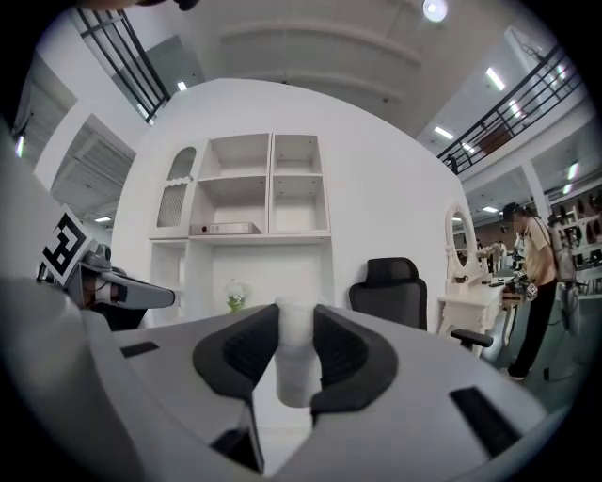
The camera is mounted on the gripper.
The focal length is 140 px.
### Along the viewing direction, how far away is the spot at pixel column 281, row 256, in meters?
0.853 meters.

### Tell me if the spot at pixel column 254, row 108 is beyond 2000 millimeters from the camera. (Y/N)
N.

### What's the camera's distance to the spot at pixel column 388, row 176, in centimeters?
It's about 102.1 centimeters away.

